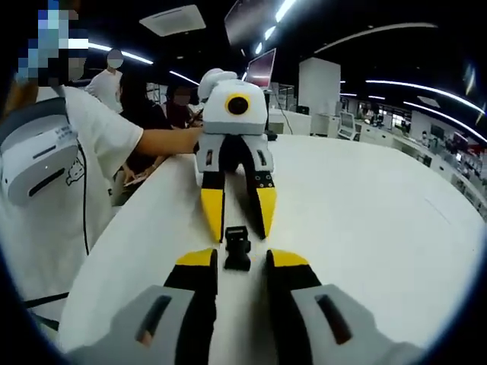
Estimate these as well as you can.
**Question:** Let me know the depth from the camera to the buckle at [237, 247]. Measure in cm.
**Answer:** 13

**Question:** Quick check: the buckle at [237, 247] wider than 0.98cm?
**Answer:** yes

